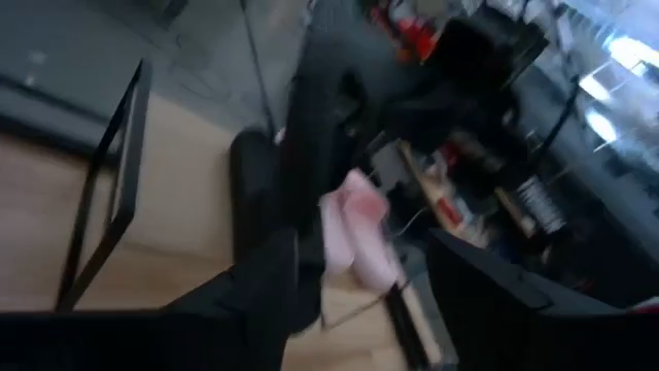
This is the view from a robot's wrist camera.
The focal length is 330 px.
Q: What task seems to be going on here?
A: Unclear; possibly reaching for or handling a pink item
Q: Is the point at (350, 231) farther from the camera than the spot at (475, 237), or is it the other way around? Answer in a sentence.
A: The spot at (475, 237) lies farther out.
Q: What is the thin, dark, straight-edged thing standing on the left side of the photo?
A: A black frame, perhaps a furniture leg
Q: Find the distance between the spot at (600, 34) and the camera. Report lengths in m. Tell me briefly.
A: Around 3.27 meters.
Q: What distance is there between the spot at (125, 15) and the point at (350, 231)? Report lengths in m. Tell me briefly.
A: roughly 2.45 meters
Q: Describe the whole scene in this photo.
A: This is a dim, blurry and tilted view of a cluttered indoor space with a pale wood-like floor. Dark gripper parts fill the bottom edge, with a pink item near the middle and a black frame on the left. Cables, dark equipment and assorted items crowd the right side, with bright lights at the upper right.
